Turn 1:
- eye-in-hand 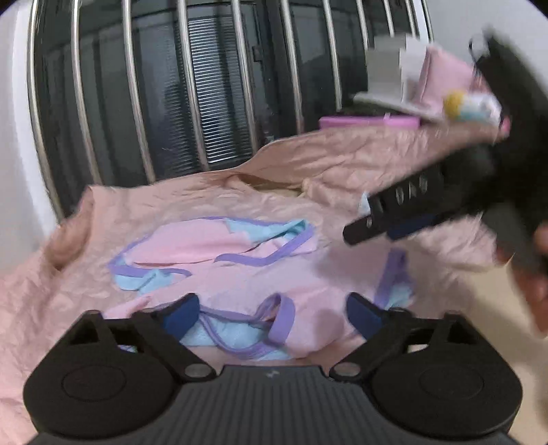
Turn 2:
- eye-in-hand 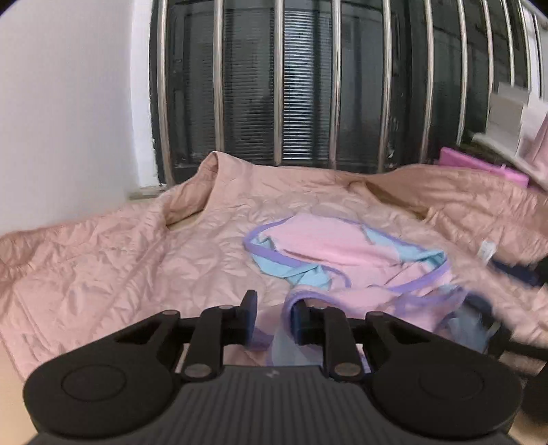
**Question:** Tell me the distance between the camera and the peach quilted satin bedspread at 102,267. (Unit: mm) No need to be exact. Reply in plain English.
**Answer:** From where the picture was taken, the peach quilted satin bedspread at 102,267 is about 296 millimetres away.

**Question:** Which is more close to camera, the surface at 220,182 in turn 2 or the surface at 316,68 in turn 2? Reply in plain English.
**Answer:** Comparing how far the surface at 220,182 in turn 2 and the surface at 316,68 in turn 2 are from the camera, the nearer is the surface at 220,182 in turn 2.

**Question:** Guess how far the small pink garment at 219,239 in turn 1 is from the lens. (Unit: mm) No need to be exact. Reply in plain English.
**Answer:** The camera is separated from the small pink garment at 219,239 in turn 1 by 353 millimetres.

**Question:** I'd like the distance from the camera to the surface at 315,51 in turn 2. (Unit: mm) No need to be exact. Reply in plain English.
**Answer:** The surface at 315,51 in turn 2 has a depth from the camera of 541 millimetres.

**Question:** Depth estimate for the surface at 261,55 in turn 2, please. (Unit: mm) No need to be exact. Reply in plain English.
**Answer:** The surface at 261,55 in turn 2 lies at roughly 529 millimetres from the camera.

